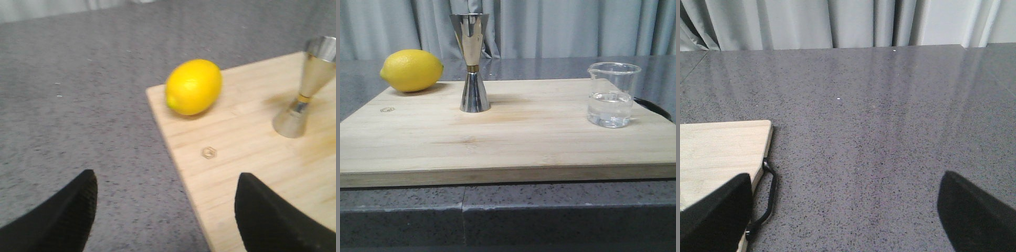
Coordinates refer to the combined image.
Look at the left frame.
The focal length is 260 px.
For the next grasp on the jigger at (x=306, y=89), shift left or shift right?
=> My answer: right.
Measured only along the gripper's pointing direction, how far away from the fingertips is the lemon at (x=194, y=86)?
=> Roughly 19.5 centimeters ahead of the tips.
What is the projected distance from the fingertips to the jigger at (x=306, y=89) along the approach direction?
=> 16.8 centimeters along the approach axis.
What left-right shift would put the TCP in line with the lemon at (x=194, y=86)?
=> From here, 3.3 centimeters right.
